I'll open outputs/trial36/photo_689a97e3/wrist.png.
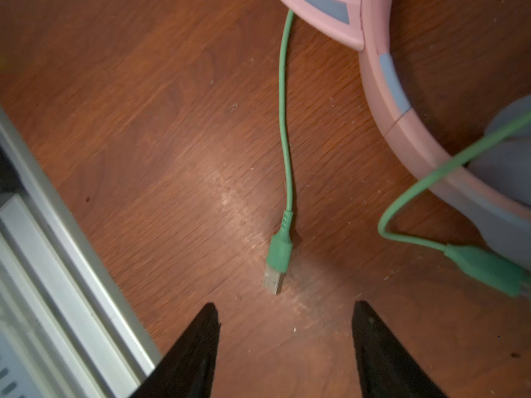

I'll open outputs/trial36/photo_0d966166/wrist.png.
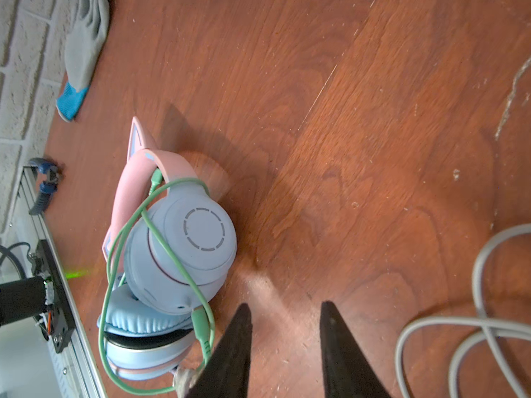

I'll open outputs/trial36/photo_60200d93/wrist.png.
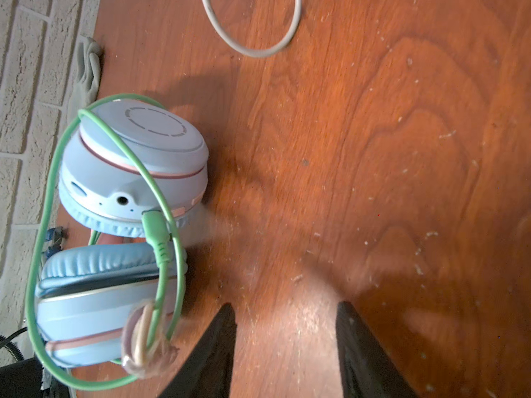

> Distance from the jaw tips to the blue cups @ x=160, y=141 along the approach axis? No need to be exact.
6cm
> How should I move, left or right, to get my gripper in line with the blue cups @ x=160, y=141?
left
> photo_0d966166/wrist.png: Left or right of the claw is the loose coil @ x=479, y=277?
right
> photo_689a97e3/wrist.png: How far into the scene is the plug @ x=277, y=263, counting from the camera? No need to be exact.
14cm
